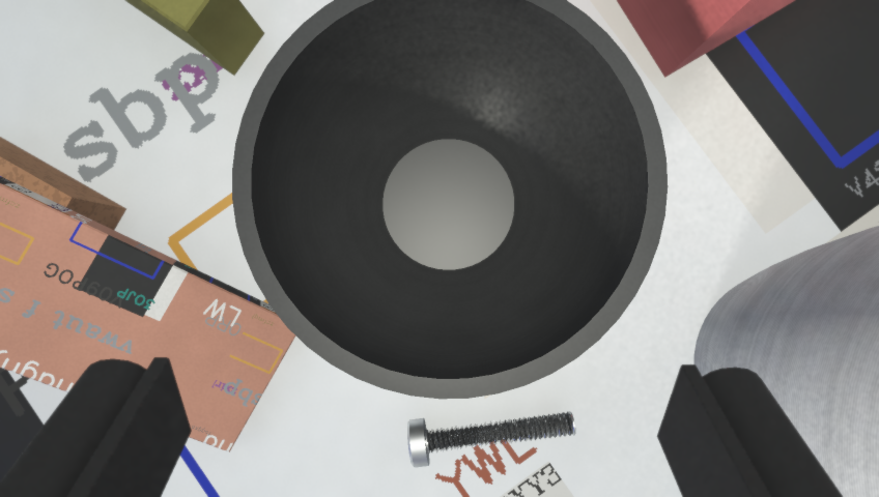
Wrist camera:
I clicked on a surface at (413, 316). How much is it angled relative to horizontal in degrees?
54 deg
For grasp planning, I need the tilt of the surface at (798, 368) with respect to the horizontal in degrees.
85 deg
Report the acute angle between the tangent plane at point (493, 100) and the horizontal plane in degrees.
47 deg
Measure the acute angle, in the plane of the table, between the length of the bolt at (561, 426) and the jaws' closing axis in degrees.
8 deg
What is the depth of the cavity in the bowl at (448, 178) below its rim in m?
0.051 m
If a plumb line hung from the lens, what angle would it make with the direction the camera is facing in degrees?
3 deg
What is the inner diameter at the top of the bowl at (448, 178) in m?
0.102 m
